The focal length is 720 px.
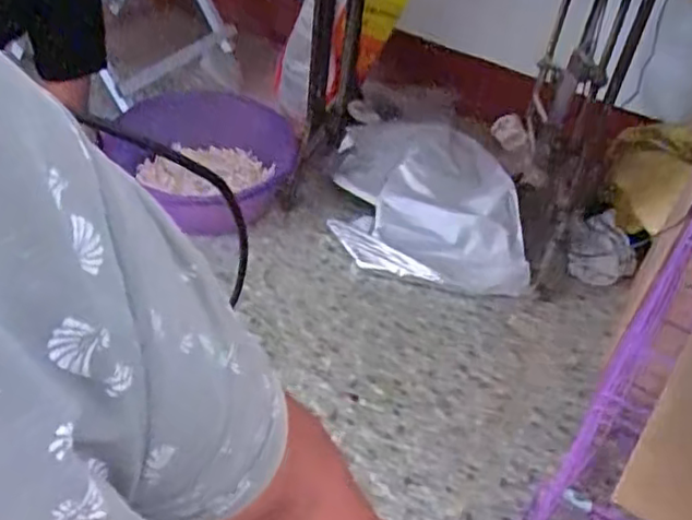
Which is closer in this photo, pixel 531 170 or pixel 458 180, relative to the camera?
pixel 458 180

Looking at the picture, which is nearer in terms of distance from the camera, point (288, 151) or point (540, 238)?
point (540, 238)

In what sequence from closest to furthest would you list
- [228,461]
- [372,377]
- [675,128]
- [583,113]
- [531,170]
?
[228,461] → [372,377] → [675,128] → [583,113] → [531,170]

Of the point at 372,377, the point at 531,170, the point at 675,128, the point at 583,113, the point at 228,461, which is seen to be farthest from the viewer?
the point at 531,170

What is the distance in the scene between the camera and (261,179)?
144.5cm

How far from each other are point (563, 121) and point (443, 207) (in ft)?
1.091

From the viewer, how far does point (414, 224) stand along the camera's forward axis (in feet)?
4.327

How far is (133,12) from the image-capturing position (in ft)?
6.325

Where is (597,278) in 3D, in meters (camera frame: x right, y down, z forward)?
(0.451, 0.032, 1.298)

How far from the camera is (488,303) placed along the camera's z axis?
1275mm

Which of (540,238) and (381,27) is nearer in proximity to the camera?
(540,238)

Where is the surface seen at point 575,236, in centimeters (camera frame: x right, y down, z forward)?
(41.1, -4.2, 129.8)

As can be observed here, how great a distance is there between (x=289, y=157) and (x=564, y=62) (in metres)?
0.622

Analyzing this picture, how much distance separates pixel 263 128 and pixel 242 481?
1.351 metres

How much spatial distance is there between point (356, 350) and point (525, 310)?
317mm

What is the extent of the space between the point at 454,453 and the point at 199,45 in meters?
1.206

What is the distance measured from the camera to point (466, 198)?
1.352m

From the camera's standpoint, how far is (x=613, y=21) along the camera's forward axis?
3.478 ft

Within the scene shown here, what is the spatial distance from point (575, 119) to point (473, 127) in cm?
24.8

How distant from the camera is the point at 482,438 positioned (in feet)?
3.618

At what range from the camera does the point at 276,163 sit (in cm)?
154.5

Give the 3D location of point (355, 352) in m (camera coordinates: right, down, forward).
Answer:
(0.015, 0.151, 1.187)

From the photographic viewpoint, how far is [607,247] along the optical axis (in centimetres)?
127.8
